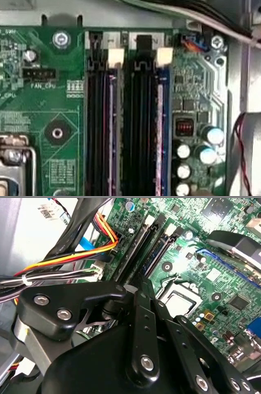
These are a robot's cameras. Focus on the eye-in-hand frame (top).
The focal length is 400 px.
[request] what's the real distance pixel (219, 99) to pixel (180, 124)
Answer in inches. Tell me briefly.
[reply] approx 0.9 in
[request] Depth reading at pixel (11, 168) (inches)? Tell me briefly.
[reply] Estimated at 7.0 in.
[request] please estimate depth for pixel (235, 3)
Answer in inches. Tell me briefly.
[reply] Around 8.0 in.
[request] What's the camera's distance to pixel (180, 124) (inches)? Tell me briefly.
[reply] It's 7.3 in away.
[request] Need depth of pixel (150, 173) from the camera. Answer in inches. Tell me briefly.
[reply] About 7.1 in from the camera.
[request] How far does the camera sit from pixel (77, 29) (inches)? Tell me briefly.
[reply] Its depth is about 7.2 in.
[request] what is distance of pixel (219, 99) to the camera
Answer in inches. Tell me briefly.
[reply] It's 7.6 in away.
